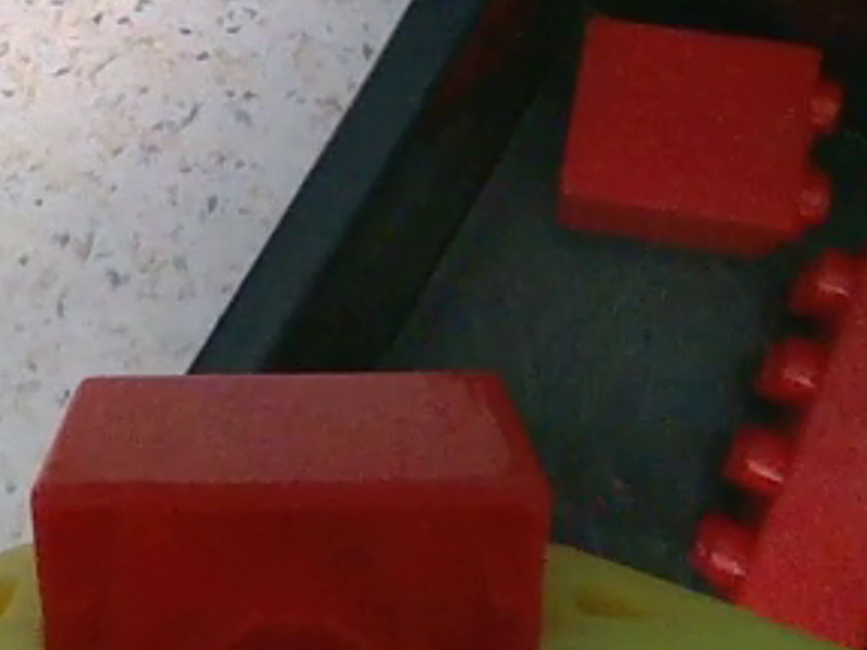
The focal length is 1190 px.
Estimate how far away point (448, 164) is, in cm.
19.7
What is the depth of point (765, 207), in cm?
19.3
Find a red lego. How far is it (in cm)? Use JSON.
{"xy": [291, 566], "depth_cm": 6.6}
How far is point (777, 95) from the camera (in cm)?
19.5
